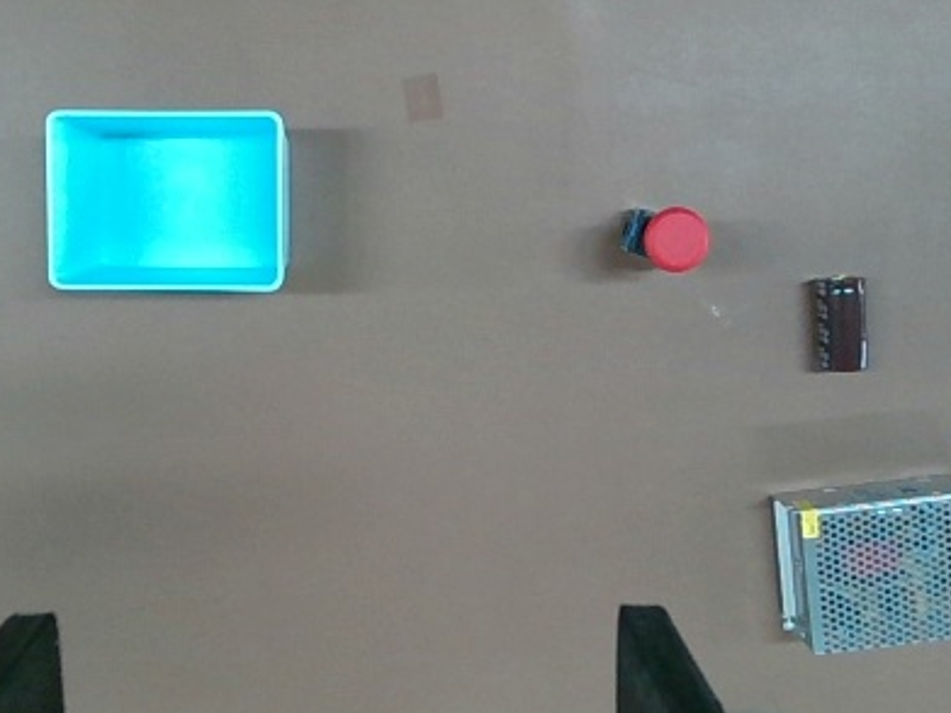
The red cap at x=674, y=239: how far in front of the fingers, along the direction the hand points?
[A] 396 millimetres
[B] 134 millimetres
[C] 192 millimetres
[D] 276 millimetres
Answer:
[A]
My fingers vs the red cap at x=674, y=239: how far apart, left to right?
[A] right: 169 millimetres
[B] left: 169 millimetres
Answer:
[A]
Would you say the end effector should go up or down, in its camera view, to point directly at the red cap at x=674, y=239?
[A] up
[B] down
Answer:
[A]
